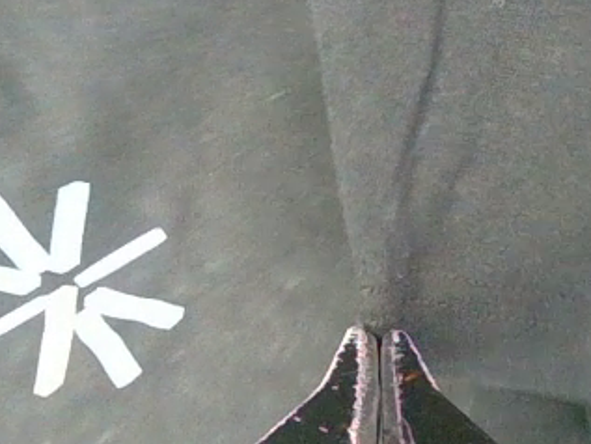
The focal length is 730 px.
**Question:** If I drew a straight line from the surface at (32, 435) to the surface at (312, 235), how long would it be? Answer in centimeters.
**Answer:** 9.2 centimeters

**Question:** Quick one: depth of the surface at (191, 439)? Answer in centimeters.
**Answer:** 19.0 centimeters

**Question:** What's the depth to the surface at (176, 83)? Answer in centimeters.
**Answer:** 16.2 centimeters

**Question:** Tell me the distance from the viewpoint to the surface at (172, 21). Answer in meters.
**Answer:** 0.158 meters

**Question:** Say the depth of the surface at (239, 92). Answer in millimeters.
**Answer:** 161 millimeters

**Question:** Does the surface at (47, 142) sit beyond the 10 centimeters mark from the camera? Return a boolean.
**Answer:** True

